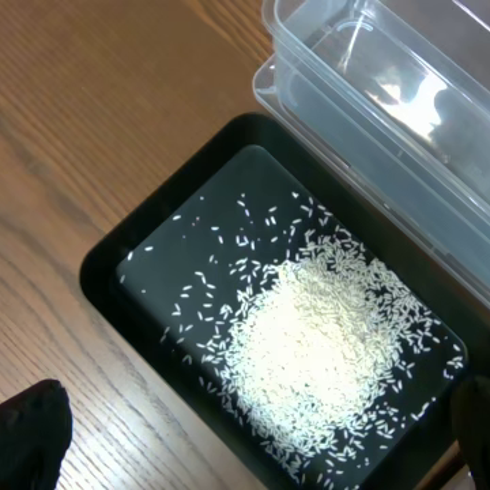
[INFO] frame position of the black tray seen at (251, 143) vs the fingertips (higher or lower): higher
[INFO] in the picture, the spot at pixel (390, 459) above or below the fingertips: below
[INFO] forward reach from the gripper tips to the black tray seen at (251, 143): 0.290 metres
